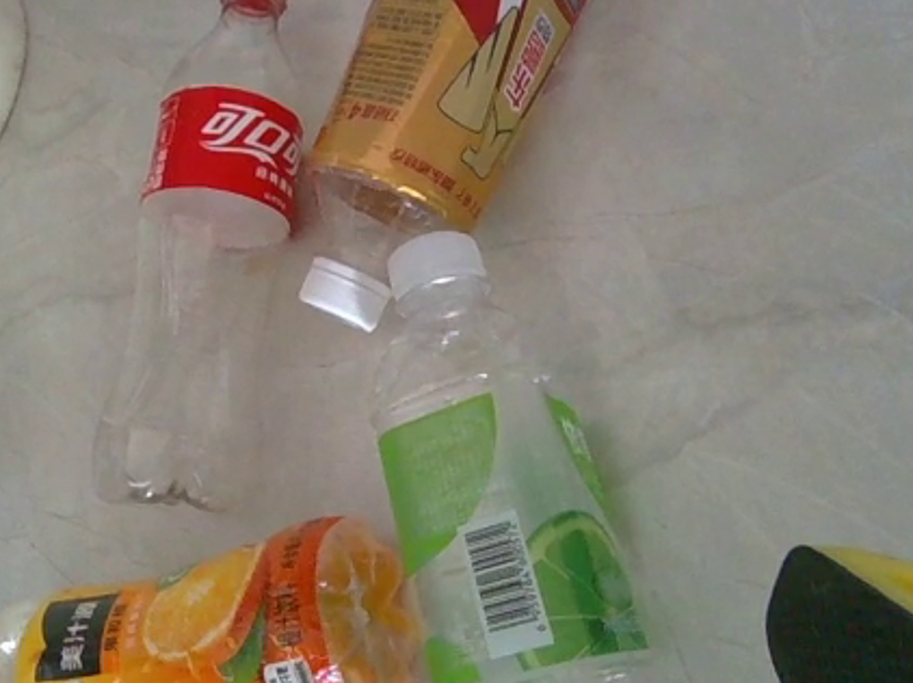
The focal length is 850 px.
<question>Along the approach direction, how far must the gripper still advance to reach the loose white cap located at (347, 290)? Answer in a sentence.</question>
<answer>Ignoring sideways offset, the loose white cap located at (347, 290) is ahead of the fingertips along the approach axis by 19.6 centimetres.</answer>
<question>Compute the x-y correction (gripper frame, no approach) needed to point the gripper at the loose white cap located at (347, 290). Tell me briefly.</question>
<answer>Move 0.1 centimetres right and 6.3 centimetres down.</answer>
